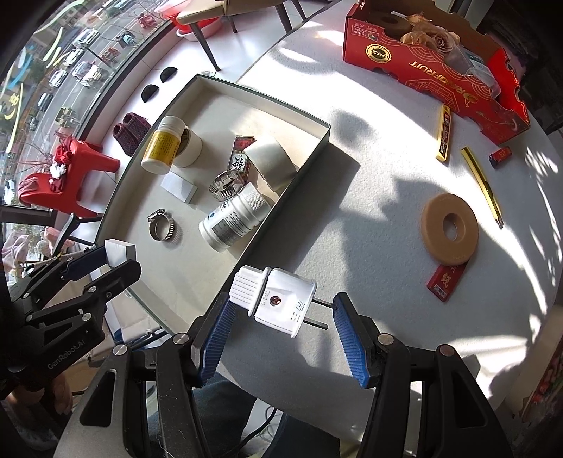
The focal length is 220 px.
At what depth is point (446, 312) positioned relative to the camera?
0.673ft

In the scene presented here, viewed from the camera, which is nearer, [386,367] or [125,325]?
[386,367]

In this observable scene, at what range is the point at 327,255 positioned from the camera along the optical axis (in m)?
0.23

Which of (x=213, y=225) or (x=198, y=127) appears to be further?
(x=198, y=127)

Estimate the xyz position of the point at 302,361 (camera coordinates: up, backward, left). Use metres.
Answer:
(-0.141, -0.226, -0.022)

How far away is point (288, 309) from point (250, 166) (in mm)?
177

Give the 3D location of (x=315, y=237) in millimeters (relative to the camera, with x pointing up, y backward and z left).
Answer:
(4, -229, -34)

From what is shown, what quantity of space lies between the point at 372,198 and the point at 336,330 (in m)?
0.15

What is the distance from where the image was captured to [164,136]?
18.3cm

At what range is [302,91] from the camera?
0.23 metres

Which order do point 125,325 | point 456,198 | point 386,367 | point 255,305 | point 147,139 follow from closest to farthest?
point 386,367 < point 255,305 < point 456,198 < point 147,139 < point 125,325

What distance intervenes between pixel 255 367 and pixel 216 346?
187 mm

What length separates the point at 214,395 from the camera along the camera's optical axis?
0.30 metres

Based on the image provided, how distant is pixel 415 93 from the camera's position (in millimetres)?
215

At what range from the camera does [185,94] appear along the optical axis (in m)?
0.23

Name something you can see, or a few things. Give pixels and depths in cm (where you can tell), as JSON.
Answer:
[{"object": "white plug", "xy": [276, 302], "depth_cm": 10.5}, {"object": "ring", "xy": [450, 228]}, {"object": "table", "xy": [369, 218], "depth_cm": 22.2}]

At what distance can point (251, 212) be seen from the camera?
19.7 centimetres

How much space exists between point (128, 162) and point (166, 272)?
104.2 centimetres
